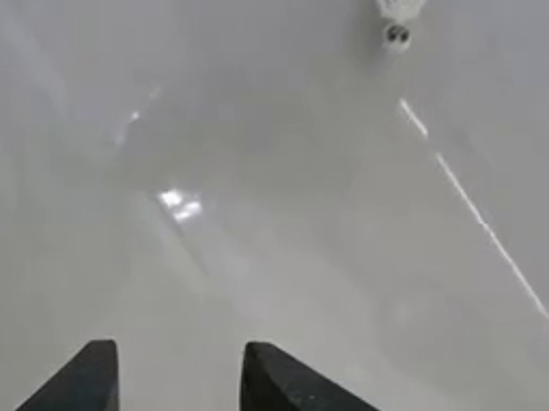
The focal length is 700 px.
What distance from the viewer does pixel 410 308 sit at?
0.32 metres

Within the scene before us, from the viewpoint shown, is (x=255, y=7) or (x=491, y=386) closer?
(x=255, y=7)

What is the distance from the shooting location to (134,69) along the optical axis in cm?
29.7

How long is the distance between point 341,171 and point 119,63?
0.10 meters

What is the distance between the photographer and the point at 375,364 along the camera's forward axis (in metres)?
0.32

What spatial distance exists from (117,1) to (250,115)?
0.07 meters

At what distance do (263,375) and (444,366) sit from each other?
0.807 ft

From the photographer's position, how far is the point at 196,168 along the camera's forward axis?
0.999 feet

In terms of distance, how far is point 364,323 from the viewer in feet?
1.05

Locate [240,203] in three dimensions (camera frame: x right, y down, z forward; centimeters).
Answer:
(-1.6, -0.1, 30.8)

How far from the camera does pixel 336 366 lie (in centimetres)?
32.1

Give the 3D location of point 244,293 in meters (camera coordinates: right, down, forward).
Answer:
(-0.014, 0.039, 0.314)

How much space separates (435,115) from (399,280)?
70mm

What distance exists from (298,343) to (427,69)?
126 mm

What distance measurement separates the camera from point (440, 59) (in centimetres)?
30.5

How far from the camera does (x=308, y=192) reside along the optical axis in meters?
0.31

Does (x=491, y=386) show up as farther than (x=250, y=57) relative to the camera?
Yes

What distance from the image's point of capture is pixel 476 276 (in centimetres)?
31.9

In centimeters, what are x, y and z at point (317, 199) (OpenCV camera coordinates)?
(1.7, -0.2, 31.0)

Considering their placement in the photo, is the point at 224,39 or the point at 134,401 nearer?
the point at 224,39

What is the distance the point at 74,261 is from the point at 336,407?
243mm
